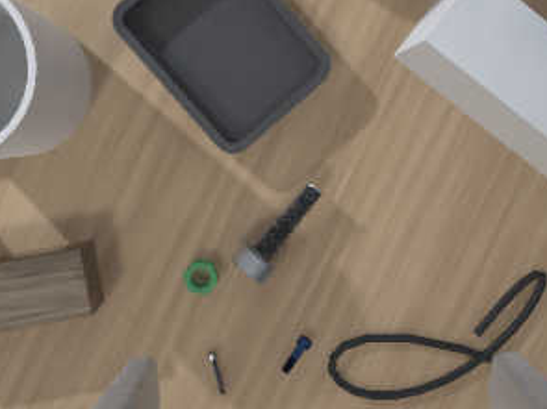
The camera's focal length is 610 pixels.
The remaining forward travel before the fingers are even with the nut at (197, 285) is 17.6 centimeters.
The block at (534, 89) is located 19.2 centimeters from the end effector's fingertips.
In the gripper frame, the vertical correction needed to align with the tray at (221, 41) is 5.1 centimeters up.
The along-axis distance from the fingertips to the bolt at (297, 352) works out to 16.8 centimeters.
The fingertips would draw even with the bolt at (273, 239) after a forward move of 17.3 centimeters.
In the left-right direction, the bolt at (216, 369) is displaced from the claw by 4.2 centimeters left.
In camera coordinates, the tray at (221, 41) has a depth of 31.5 centimeters.
